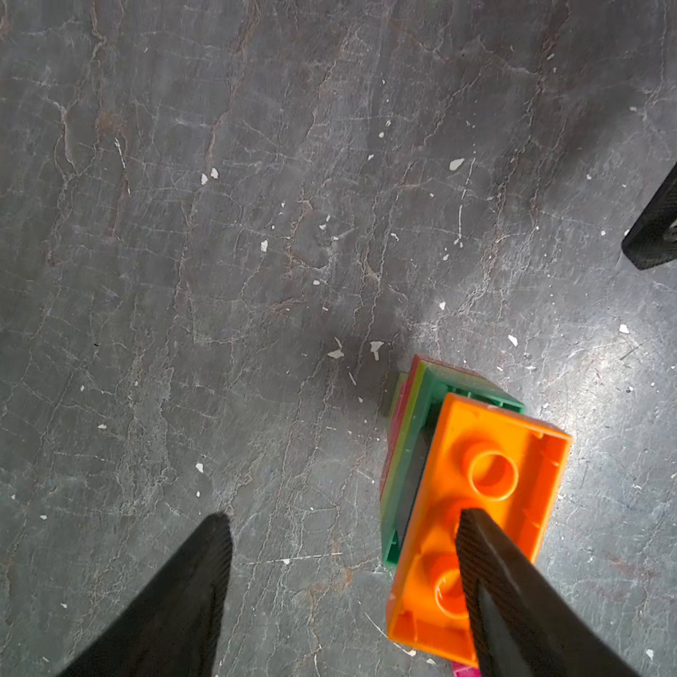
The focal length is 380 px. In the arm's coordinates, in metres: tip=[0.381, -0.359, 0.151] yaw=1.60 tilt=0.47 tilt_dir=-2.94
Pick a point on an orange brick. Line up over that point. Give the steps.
Orange brick: at (483, 497)
Where the gripper would land: (364, 410)
Error right in the picture ≈ 0.035 m
Error up in the picture ≈ 0.008 m (measured in the arm's xy plane; from this camera angle, the point appears below the landing spot)
Picture right, in the arm's axes = (cos(yaw), sin(yaw)) = (cos(1.60), sin(1.60)) = (-0.029, 1.000)
Picture up, in the arm's axes = (-sin(yaw), cos(yaw)) = (-1.000, -0.029)
Move = error right * picture right + error up * picture up = 0.035 * (-0.029, 1.000) + 0.008 * (-1.000, -0.029) = (-0.009, 0.035) m
Target = tip + move = (0.381, -0.359) + (-0.009, 0.035) = (0.372, -0.324) m
Length of the move = sqrt((-0.009)^2 + 0.035^2) = 0.036 m
Lined up before the move (within 0.02 m)? 0.036 >= 0.02, so no
